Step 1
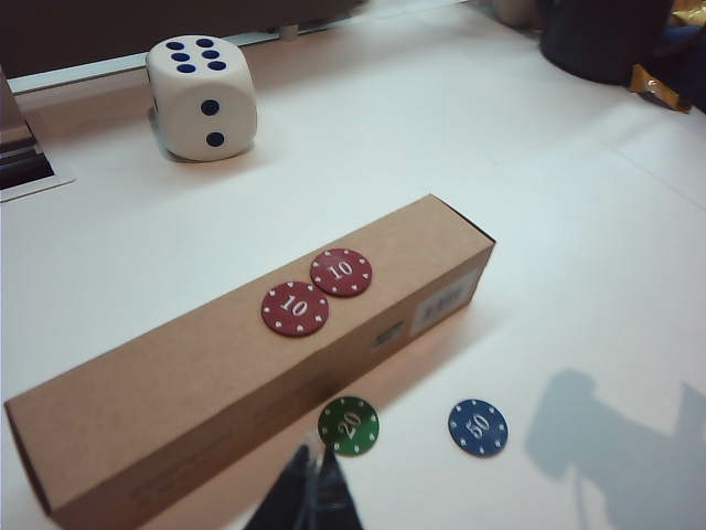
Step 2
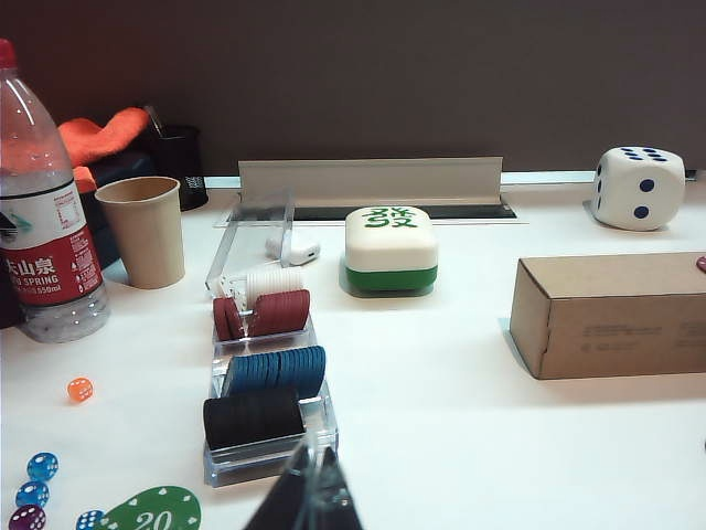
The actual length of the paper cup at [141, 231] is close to 109 mm.
